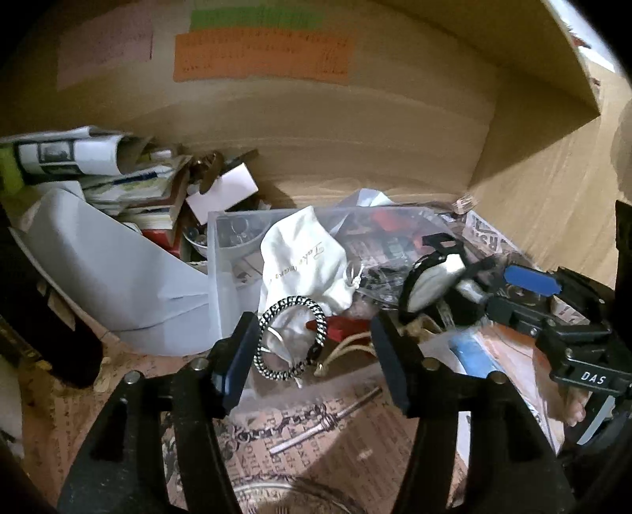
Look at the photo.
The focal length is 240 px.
[request] Where along the depth axis is point 142,269, counting from the camera (mm)?
[reply] 177 millimetres.
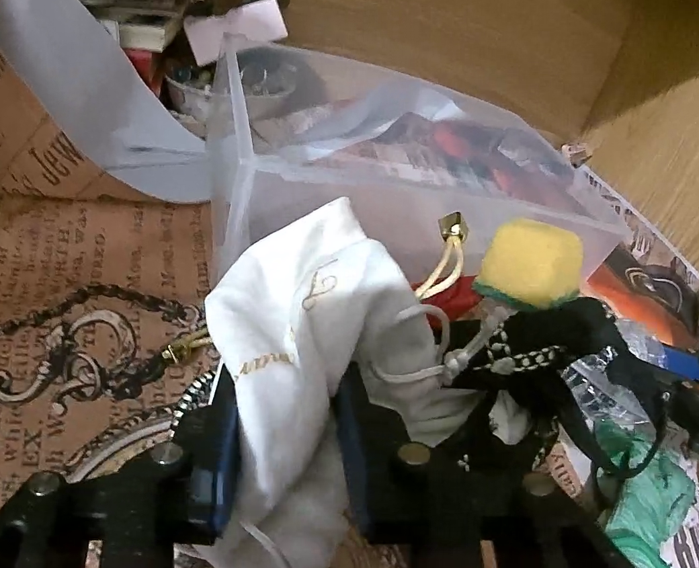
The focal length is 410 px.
[request] Where along the depth axis is point 72,132, counting from the camera (mm)?
[reply] 179 millimetres.
